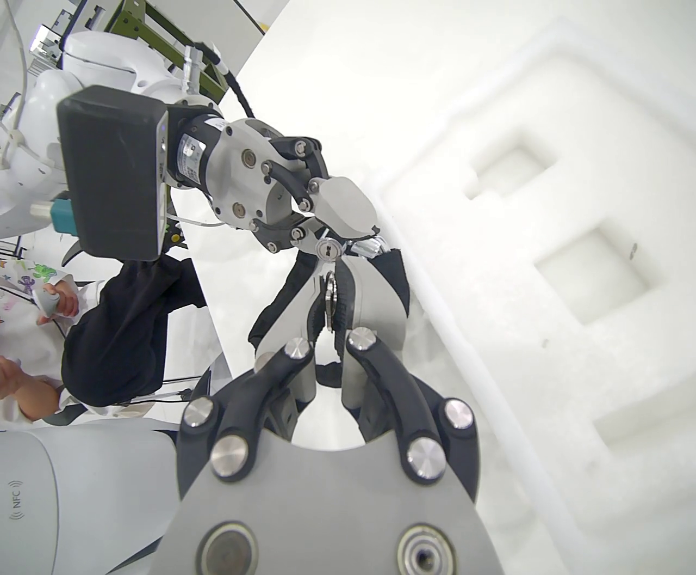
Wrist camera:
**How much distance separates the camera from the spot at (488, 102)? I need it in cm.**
19.2 cm.

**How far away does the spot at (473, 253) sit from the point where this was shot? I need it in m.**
0.187 m.

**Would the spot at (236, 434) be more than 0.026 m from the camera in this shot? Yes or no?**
Yes.

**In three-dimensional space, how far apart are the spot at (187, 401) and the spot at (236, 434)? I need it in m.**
1.372 m.

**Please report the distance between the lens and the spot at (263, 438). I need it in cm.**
6.2 cm.

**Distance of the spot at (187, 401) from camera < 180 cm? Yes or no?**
Yes.

